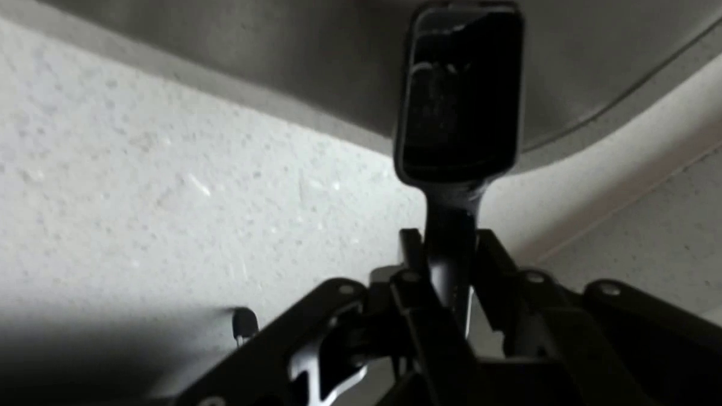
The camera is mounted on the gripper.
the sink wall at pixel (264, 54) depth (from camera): 7 inches.
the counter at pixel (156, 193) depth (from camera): 9 inches.
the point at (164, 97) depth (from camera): 7 inches.
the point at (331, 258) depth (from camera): 13 inches.
